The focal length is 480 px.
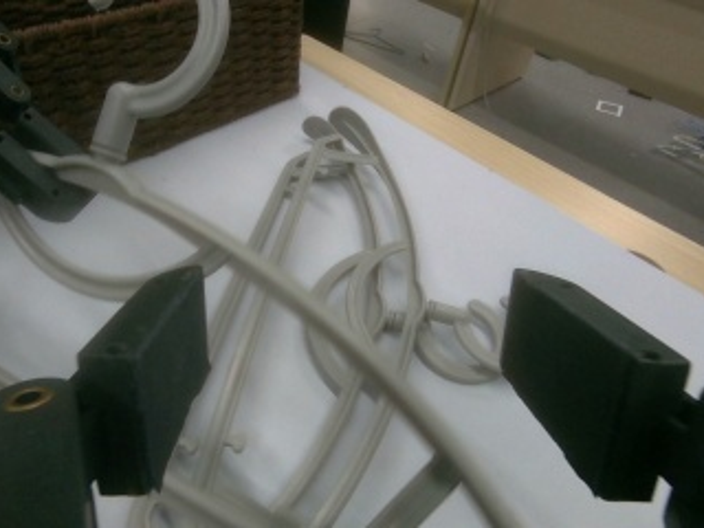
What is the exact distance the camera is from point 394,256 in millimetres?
370

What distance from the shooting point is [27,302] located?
293mm

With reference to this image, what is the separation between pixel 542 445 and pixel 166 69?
386 mm

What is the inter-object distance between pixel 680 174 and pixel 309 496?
6.461 ft

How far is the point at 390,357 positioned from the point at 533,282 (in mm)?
220

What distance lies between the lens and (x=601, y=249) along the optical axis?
0.408 metres

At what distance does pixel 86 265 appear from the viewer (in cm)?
32.1

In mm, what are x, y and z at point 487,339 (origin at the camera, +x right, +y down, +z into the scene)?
(90, 51, 329)

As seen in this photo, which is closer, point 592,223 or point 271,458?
point 271,458

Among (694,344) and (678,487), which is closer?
(678,487)

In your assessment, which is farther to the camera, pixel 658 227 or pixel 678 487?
pixel 658 227

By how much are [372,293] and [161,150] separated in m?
0.238

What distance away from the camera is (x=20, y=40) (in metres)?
0.295

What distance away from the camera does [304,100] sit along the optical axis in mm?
512

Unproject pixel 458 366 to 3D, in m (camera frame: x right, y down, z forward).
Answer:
(0.066, 0.064, 0.306)

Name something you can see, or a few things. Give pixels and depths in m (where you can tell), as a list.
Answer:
- hook (177,95)
- basket (262,56): 0.452 m

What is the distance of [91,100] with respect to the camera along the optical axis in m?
0.349

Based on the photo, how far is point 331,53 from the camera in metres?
0.633
